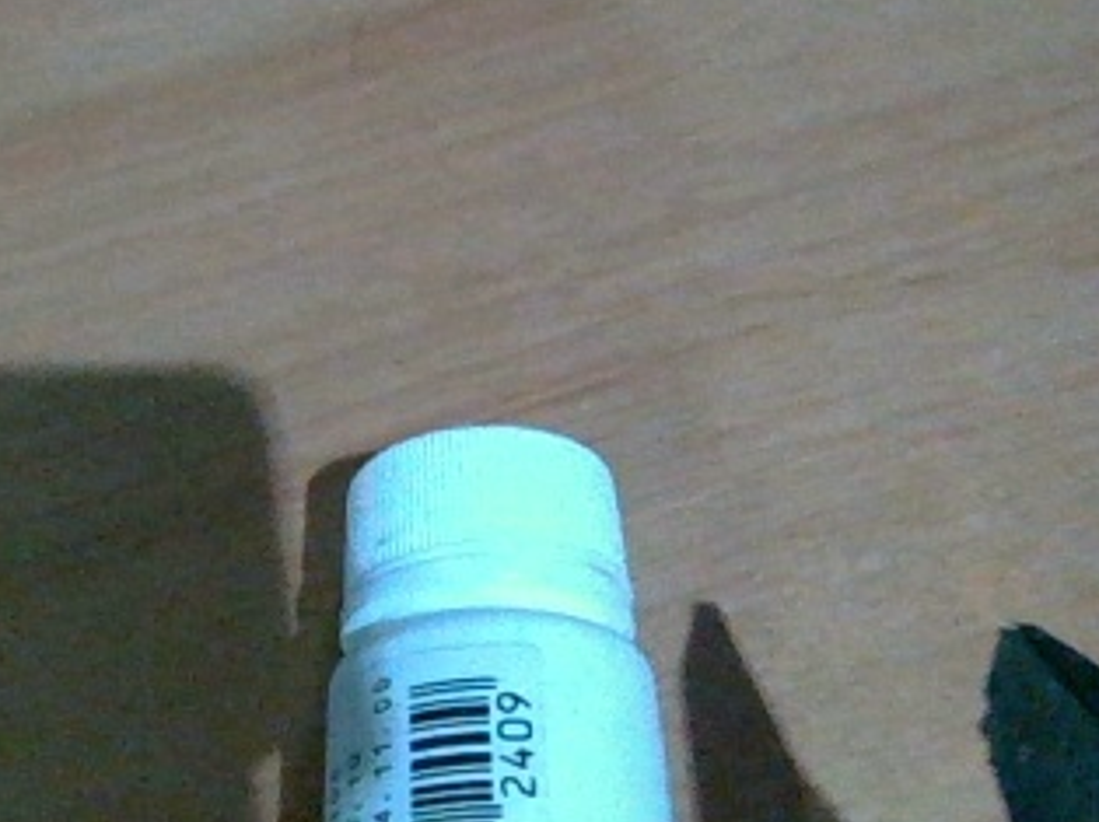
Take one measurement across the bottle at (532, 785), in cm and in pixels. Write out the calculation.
True size: about 2.9 cm
Edge pixels: (327, 785), (670, 785)
Apparent size = 670 - 327 = 343 px
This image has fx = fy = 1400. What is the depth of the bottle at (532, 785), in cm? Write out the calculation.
Distance from the camera = focal length * true size / apparent size = 1400 * 2.9 / 343 = 11.8 cm
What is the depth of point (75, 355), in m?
0.167
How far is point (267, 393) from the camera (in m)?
0.163
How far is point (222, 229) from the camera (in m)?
0.177
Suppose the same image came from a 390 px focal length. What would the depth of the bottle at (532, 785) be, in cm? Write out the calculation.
Distance from the camera = focal length * true size / apparent size = 390 * 2.9 / 343 = 3.3 cm
